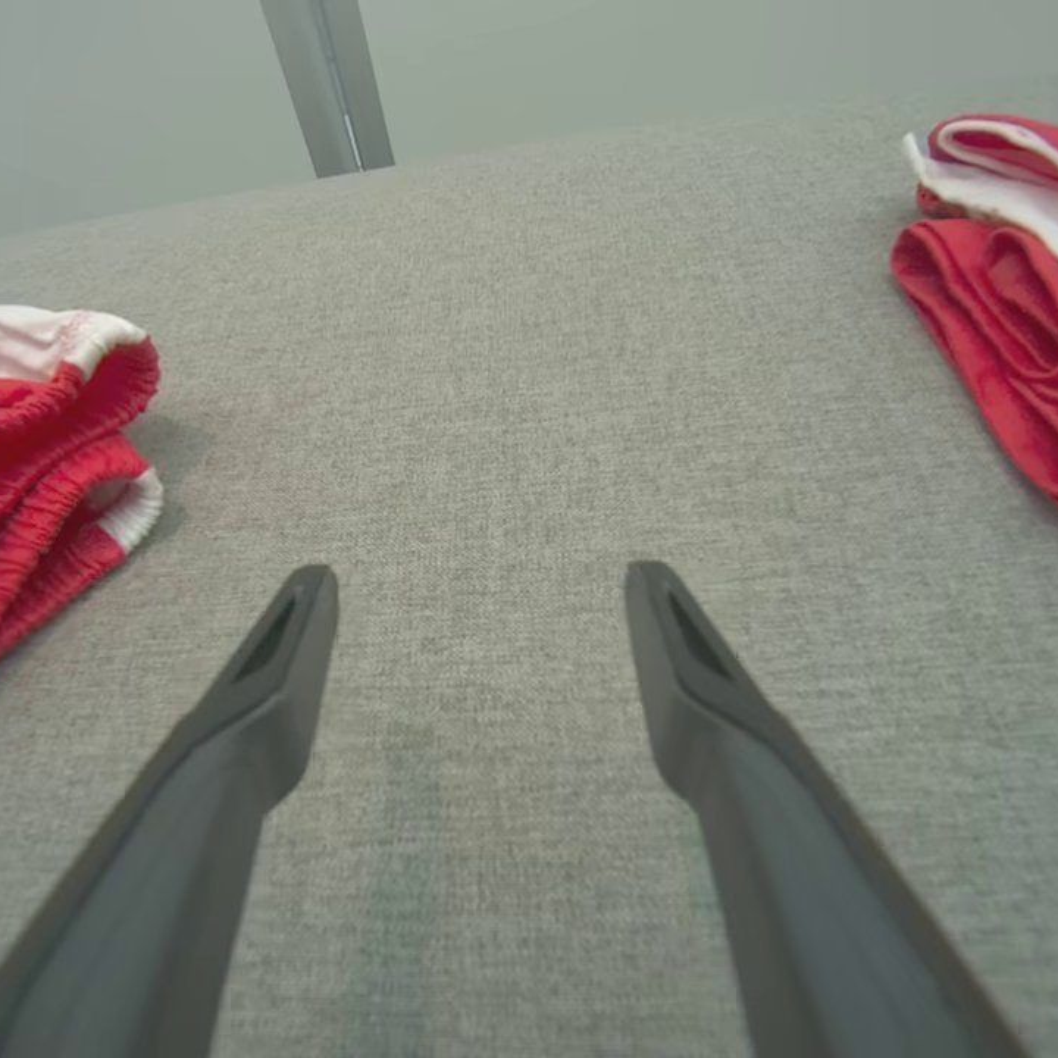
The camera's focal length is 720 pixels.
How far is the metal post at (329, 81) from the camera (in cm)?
58.6
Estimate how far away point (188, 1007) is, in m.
0.063
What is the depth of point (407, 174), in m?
0.296
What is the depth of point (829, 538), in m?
0.141
